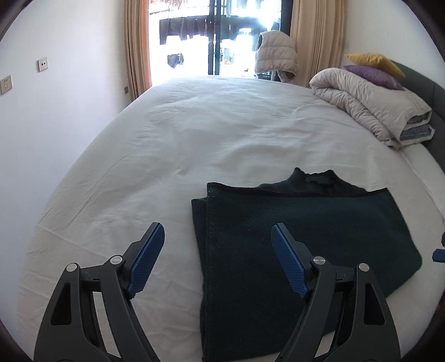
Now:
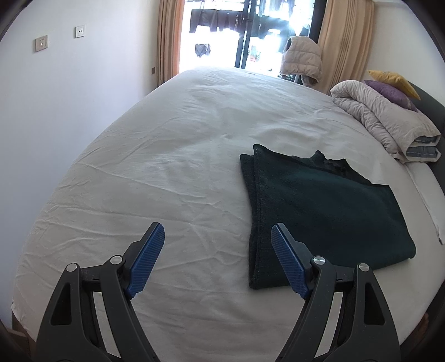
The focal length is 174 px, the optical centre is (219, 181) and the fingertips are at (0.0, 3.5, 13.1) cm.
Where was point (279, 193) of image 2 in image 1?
[237, 252]
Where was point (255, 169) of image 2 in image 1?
[206, 222]
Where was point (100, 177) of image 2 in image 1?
[54, 244]
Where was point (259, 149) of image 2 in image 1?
[213, 190]
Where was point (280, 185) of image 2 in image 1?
[240, 237]
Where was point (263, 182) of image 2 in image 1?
[214, 241]
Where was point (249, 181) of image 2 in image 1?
[200, 239]
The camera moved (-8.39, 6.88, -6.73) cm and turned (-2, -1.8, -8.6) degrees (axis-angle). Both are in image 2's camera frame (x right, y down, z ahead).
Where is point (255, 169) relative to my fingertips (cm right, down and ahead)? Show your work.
In image 1: (206, 222)
Lens distortion: small
With the camera's turn undone = (206, 222) rotated by (2, 1.8, 8.6) degrees = (206, 214)
Disparity in x = 206 − 255 = -49 px
Pixels from centre = 206 − 219 = -13 px
Depth = (focal length × move right − pixels from centre × move ahead) / disparity = (174 × (-8.39) − (-13) × (-6.73)) / (-49) = (-1459.86 − 87.49) / (-49) = -1547.35 / (-49) = 31.6 cm
Right of the camera ≈ 6.7 cm
Down from the camera ≈ -2.1 cm
Offset = (right, down, depth) − fingertips = (6.7, -2.1, 31.6) − (0.0, 3.5, 13.1) = (6.7, -5.6, 18.5) cm
Between the fingers? no
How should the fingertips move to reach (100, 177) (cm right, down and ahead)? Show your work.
In image 1: (54, 244)
Lens distortion: too large to triangulate
Depth ≈ 27.1 cm
Right of the camera ≈ -22.3 cm
Down from the camera ≈ -0.7 cm
Offset = (right, down, depth) − fingertips = (-22.3, -0.7, 27.1) − (0.0, 3.5, 13.1) = (-22.3, -4.2, 14.0) cm
Between the fingers? no
